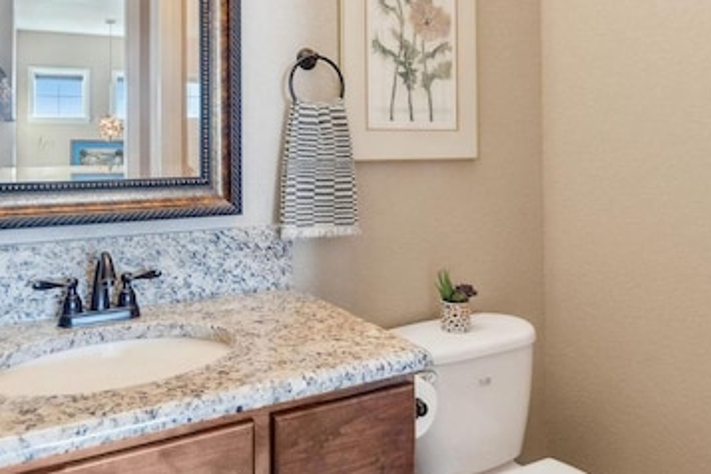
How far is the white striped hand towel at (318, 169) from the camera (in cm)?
136.9
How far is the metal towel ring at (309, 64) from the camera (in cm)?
140.8
